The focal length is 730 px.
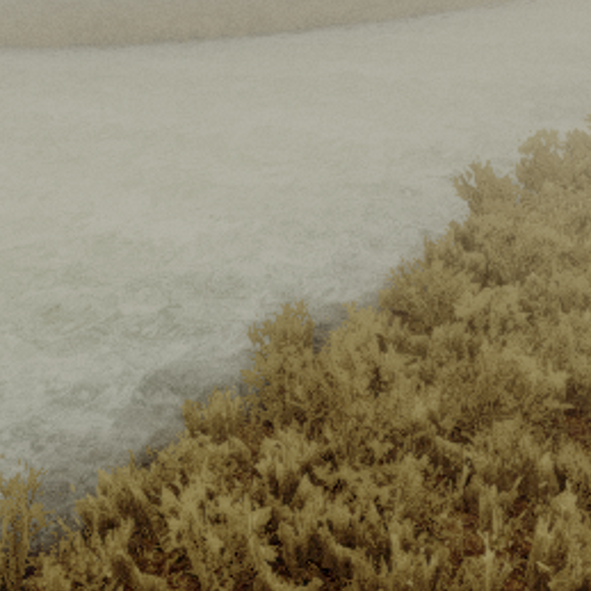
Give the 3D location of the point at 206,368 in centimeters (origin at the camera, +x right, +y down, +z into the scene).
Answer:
(-76, 58, 596)

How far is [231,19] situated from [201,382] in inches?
807

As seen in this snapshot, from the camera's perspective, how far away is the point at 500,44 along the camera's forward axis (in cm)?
2070

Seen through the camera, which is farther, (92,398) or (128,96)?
(128,96)

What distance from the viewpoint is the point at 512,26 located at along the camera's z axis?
76.9 feet

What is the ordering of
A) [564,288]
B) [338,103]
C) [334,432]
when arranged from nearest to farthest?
1. [334,432]
2. [564,288]
3. [338,103]

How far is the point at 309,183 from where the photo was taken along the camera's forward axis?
10.6 meters

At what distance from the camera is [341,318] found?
21.7 feet

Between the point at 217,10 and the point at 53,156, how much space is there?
1401cm

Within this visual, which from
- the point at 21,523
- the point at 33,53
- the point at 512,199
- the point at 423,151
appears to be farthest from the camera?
the point at 33,53

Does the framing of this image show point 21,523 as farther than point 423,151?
No

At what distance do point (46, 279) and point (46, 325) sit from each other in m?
1.17

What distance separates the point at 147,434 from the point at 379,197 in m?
5.63

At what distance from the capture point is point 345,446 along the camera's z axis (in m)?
4.58

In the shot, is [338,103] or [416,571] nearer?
[416,571]

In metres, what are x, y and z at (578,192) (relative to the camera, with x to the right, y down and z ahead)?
(2.94, -1.12, 8.29)

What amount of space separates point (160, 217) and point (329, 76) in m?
9.36

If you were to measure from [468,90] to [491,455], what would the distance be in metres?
12.6

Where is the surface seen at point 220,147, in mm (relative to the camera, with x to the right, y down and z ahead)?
(-1364, -2610, 12566)

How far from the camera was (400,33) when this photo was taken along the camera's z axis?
2266 cm

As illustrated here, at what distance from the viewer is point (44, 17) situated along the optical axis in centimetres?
2457

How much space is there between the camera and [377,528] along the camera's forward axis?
4015mm

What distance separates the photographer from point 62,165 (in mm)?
11763
